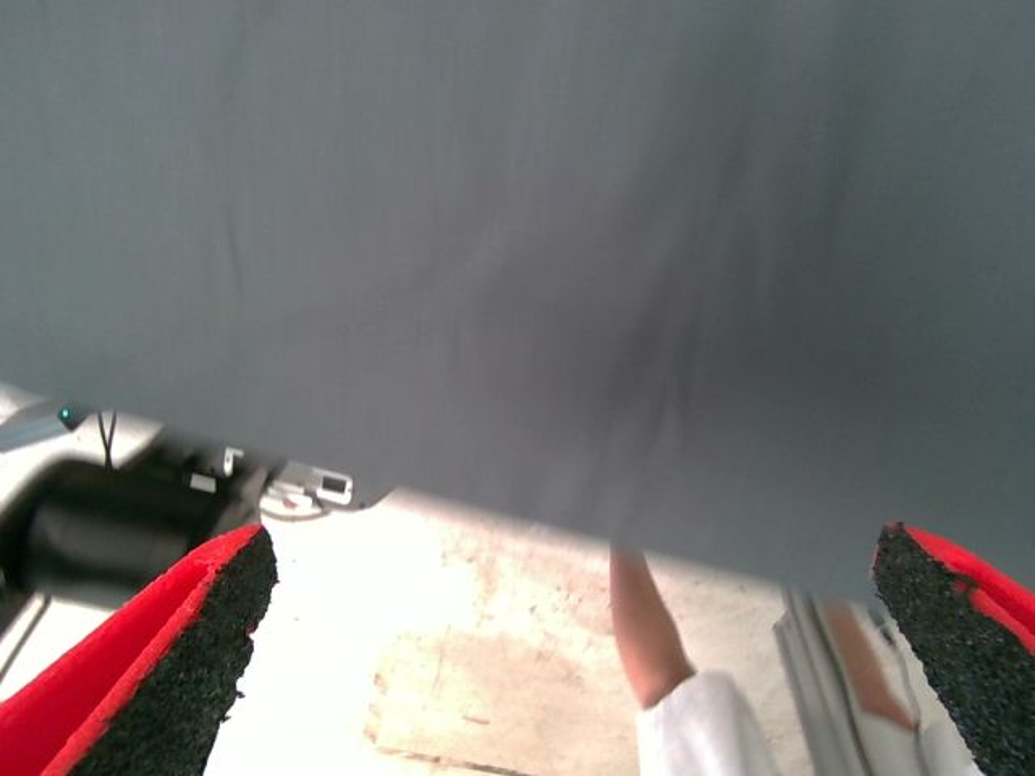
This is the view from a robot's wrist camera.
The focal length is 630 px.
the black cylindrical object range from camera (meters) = 0.47
